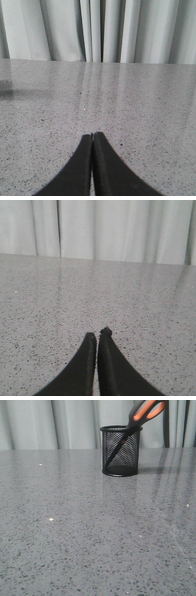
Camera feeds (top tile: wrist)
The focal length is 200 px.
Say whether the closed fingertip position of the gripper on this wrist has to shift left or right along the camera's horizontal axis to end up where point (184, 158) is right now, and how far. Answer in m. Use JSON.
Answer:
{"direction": "right", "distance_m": 0.106}

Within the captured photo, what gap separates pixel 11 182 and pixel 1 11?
572 mm

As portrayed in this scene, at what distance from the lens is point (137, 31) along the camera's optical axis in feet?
2.095

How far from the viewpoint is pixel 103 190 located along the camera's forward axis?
0.064 meters

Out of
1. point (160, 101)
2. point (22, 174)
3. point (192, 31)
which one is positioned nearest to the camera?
point (22, 174)

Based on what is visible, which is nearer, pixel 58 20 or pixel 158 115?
pixel 158 115

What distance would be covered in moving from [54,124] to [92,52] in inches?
15.54

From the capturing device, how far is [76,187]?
65 millimetres

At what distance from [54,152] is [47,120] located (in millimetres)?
79

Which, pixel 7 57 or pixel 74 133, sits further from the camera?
pixel 7 57

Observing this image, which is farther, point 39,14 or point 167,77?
point 39,14

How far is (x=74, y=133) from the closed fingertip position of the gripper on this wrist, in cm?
16.8

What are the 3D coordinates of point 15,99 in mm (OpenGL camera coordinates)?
(-154, -2, -373)

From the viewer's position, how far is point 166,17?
0.612 m

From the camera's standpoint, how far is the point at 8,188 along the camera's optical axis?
0.195 meters

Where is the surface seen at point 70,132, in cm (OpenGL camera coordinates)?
(-4.0, -4.8, -28.4)

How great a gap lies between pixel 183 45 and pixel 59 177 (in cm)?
69.5

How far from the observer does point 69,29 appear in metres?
0.630

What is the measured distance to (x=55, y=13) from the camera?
0.612m

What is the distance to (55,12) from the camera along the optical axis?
0.611 m

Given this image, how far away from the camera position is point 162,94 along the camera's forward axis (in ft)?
1.405

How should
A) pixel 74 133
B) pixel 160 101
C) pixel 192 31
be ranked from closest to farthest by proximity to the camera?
pixel 74 133 → pixel 160 101 → pixel 192 31

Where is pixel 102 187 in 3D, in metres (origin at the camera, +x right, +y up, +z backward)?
(0.001, -0.029, -0.066)

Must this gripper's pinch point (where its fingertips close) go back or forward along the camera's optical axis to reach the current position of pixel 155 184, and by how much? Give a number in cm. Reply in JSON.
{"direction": "forward", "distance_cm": 9.1}

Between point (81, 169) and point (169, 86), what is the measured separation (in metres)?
0.435

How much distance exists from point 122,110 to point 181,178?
0.505 ft

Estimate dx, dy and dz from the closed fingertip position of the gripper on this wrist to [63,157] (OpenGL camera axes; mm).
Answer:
(-39, -41, -121)
